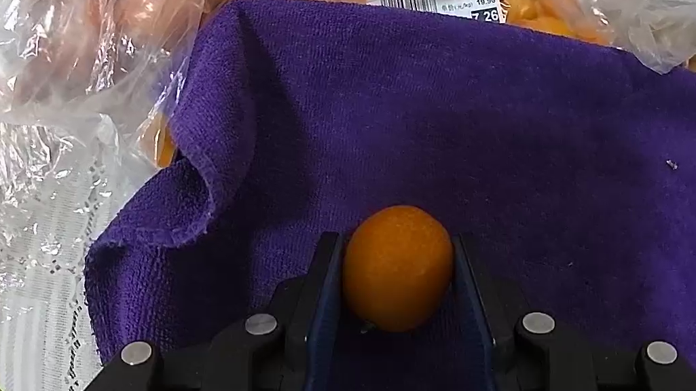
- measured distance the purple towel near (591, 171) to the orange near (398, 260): 4.2 inches
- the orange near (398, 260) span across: 1.1 inches
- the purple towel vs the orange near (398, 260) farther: the purple towel
